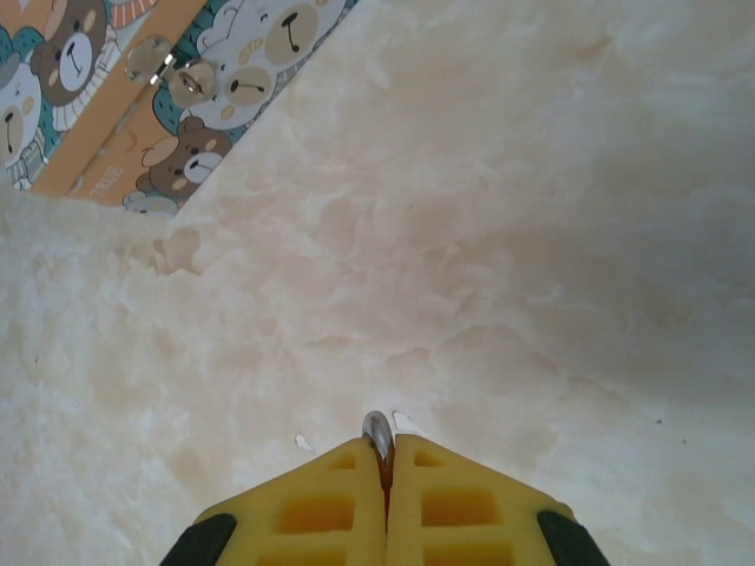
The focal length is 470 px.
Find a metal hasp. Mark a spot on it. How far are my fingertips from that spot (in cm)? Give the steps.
Where the fingertips would meet: pixel (380, 463), depth ≈ 9.3 cm
Metal hasp: pixel (150, 61), depth ≈ 18.0 cm
Ahead = object depth − fingertip depth = 18.0 − 9.3 = 8.7 cm
Right of the fingertips ≈ -9.0 cm
Down from the fingertips ≈ -12.4 cm
Straight-line distance = √(ahead² + right² + down²) = √(8.7² + (-9.0)² + (-12.4)²) = 17.6 cm
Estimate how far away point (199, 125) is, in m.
0.22
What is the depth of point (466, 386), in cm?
17.4
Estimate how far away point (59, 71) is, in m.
0.19
